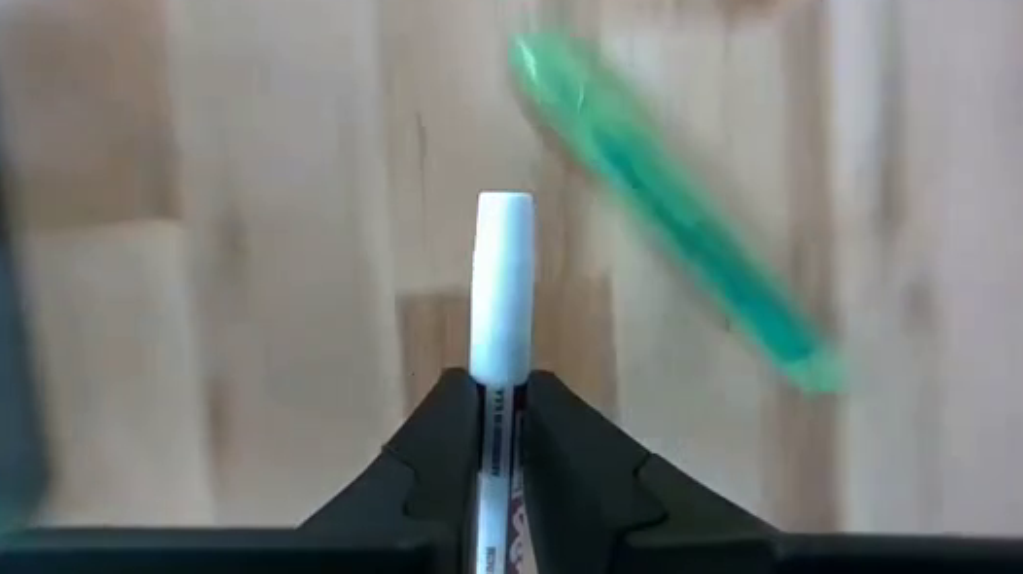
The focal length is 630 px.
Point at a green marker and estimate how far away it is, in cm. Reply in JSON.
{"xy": [668, 232], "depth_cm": 12.1}
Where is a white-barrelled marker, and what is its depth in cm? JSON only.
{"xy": [502, 290], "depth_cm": 9.8}
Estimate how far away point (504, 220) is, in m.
0.097
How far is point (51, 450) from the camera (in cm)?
13.4
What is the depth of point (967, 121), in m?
0.116
